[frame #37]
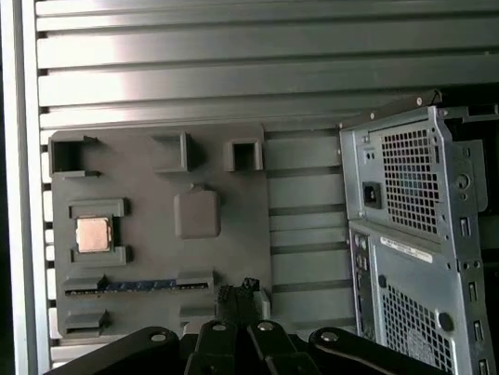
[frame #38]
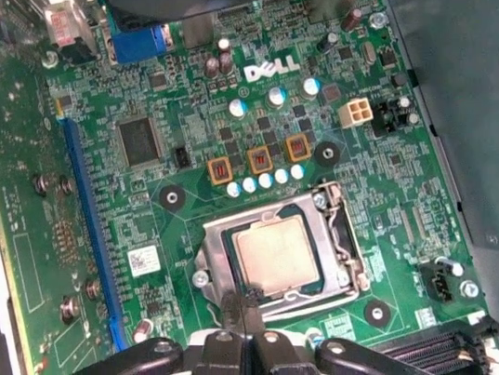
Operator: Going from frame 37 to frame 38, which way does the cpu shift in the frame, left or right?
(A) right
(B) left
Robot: A
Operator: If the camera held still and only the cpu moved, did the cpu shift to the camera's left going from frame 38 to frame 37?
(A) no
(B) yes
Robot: B
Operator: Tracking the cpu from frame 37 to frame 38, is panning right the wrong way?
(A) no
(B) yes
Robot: A
